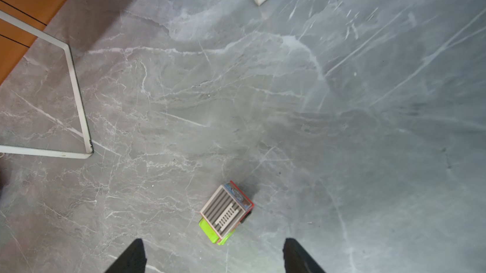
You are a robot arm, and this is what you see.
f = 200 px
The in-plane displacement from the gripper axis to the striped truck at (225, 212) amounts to 1 centimeter to the right and 3 centimeters down.
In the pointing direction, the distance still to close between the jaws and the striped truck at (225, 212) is 5 centimeters.
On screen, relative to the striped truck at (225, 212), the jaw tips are lower.
